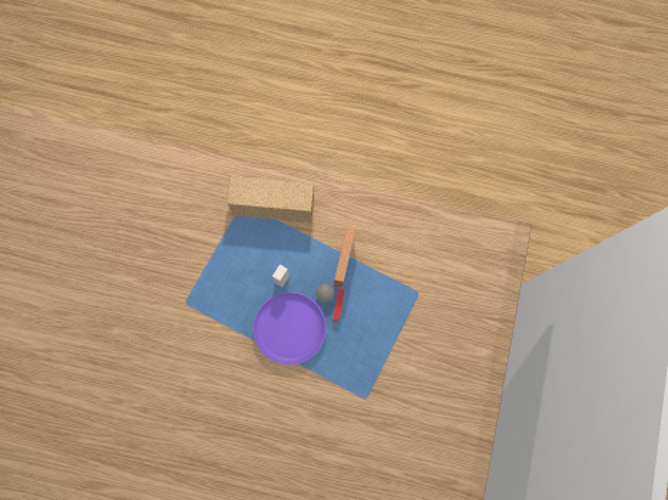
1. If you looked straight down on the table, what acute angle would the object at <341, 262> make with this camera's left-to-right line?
~77°
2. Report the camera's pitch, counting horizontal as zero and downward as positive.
~76°
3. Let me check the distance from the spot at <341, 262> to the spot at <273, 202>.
~6.9 inches
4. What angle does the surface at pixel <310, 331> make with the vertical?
~90°
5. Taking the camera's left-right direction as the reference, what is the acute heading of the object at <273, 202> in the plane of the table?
~5°
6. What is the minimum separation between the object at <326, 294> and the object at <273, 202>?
~5.2 inches
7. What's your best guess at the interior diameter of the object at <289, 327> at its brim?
~5.4 inches
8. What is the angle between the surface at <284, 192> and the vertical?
~90°
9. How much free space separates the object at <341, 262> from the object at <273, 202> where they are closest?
~2.9 inches
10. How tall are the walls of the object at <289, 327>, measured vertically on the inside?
~0.5 inches
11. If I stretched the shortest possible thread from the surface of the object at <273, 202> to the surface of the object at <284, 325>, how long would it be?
~5.9 inches
